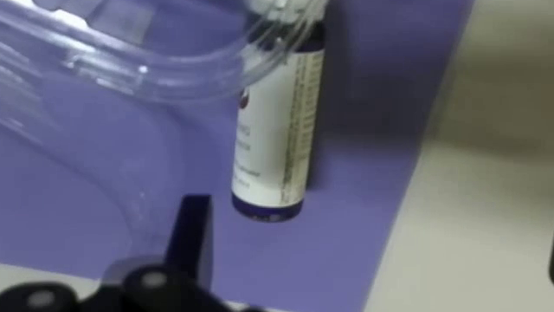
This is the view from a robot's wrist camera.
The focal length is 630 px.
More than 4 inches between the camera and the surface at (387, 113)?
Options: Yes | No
Yes
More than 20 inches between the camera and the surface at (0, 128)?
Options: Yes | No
No
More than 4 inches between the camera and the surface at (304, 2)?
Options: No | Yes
Yes
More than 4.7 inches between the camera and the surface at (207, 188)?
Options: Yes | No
Yes
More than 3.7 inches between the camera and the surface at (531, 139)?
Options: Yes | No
Yes
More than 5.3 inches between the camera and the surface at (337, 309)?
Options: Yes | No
Yes
